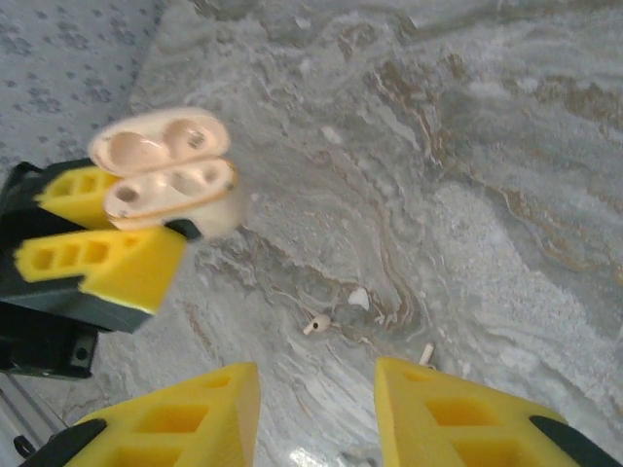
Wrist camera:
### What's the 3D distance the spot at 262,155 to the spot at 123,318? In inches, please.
12.7

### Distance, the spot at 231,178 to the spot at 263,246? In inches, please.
11.1

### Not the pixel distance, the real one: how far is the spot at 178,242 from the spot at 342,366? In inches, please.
9.2

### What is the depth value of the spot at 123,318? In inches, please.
6.3

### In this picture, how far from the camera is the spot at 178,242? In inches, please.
6.0

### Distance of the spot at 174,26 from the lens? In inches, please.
25.0

